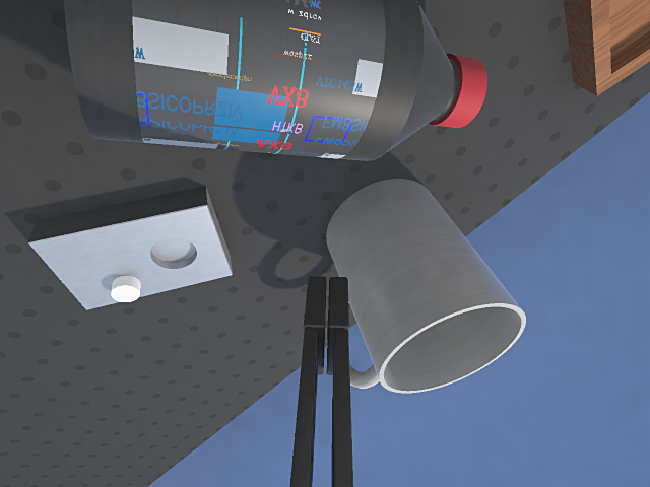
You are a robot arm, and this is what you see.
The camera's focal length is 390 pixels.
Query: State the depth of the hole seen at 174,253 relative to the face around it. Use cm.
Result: 0.5
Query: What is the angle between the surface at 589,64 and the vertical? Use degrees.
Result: 1
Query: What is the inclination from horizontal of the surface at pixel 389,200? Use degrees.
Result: 90
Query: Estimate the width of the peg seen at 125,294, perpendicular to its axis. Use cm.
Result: 1.5
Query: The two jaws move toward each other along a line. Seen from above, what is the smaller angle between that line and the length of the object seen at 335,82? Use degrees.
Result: 14
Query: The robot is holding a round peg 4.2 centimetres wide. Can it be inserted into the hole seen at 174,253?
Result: No
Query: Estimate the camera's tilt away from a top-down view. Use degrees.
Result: 47
